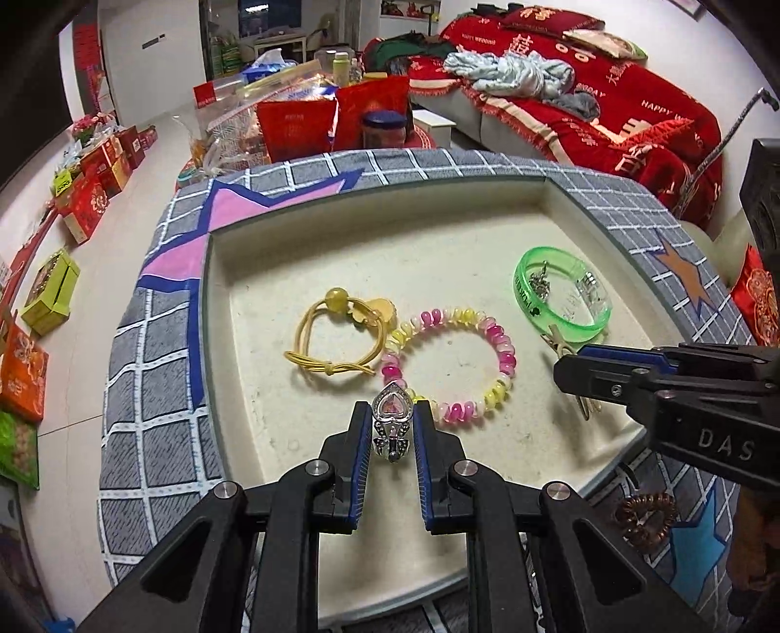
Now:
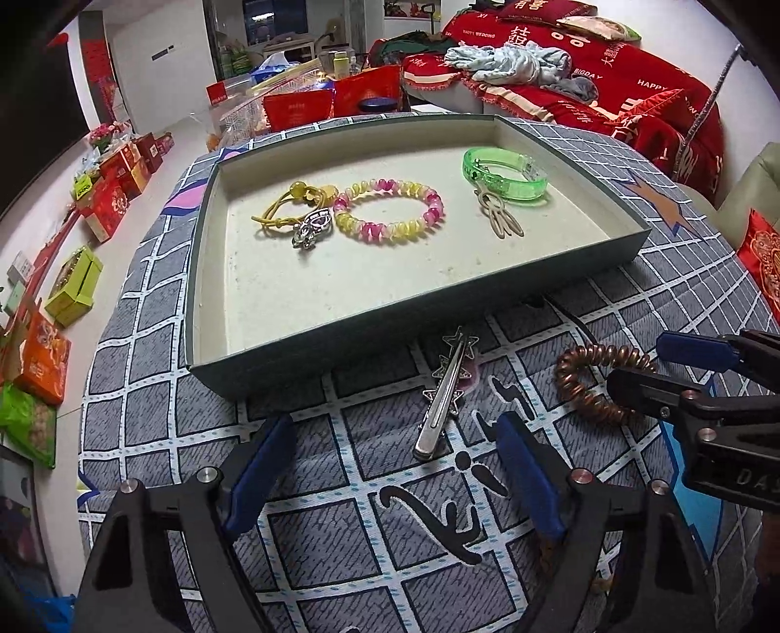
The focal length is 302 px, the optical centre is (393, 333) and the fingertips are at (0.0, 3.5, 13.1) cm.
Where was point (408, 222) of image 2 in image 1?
[492, 389]
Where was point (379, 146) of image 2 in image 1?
[409, 215]
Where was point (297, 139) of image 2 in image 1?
[314, 203]
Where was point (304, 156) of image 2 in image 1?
[322, 223]
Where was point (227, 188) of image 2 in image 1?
[224, 262]
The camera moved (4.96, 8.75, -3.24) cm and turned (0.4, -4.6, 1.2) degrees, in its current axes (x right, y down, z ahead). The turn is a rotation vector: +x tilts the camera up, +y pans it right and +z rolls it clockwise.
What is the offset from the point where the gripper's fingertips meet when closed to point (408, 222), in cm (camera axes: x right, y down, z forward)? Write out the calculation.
In image 1: (492, 389)
Lens distortion: small
With the camera's turn undone = (492, 389) rotated by (-0.4, 4.6, -1.2) degrees = (521, 391)
Disparity in y = 391 − 222 = 169 px
Pixels from centre = 391 − 333 = 58 px
Depth = (focal length × move down − pixels from centre × move ahead) / disparity = (302 × 8.75 − 58 × (-3.24)) / 169 = (2642.5 − (-187.92)) / 169 = 2830.42 / 169 = 16.7 cm
Right of the camera ≈ 0.9 cm
Down from the camera ≈ -6.5 cm
Offset = (right, down, depth) − fingertips = (0.9, -6.5, 16.7) − (0.0, 3.5, 13.1) = (0.9, -10.0, 3.6) cm
If I closed now, would that point be between the fingertips? no
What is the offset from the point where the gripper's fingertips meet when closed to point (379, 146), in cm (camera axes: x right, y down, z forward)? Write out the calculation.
In image 1: (409, 215)
Lens distortion: too large to triangulate
Estimated depth ≈ 24.3 cm
Right of the camera ≈ -1.3 cm
Down from the camera ≈ -17.5 cm
Offset = (right, down, depth) − fingertips = (-1.3, -17.5, 24.3) − (0.0, 3.5, 13.1) = (-1.3, -21.0, 11.2) cm
If I closed now, would that point be between the fingertips? no
